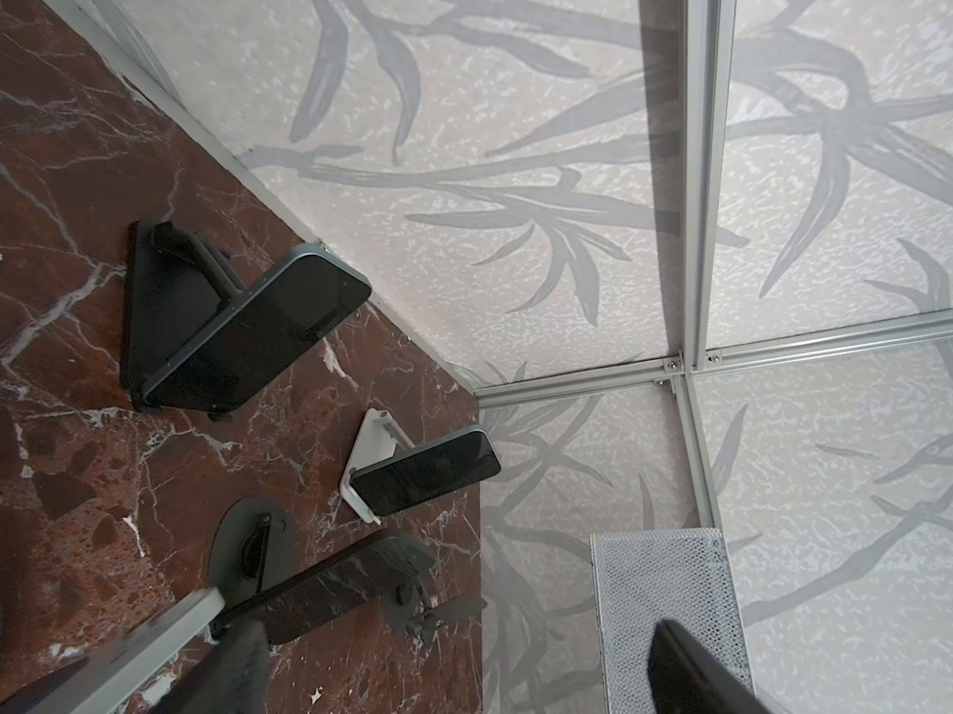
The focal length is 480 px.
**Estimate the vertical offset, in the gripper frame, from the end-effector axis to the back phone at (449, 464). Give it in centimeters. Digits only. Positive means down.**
20.2

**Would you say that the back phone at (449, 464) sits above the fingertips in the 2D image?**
yes

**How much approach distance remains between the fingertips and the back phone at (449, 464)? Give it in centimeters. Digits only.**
33.1

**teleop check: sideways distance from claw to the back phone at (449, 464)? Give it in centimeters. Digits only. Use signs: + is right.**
-0.5

